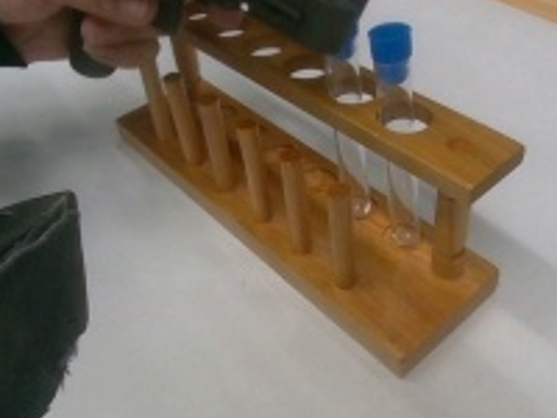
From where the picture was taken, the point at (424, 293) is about 26.5cm away.
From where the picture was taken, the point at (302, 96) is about 26.5cm away.
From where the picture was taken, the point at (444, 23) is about 47.3cm away.
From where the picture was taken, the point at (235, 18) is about 31.7cm away.
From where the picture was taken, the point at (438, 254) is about 26.3cm away.
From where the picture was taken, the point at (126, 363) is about 27.3cm away.
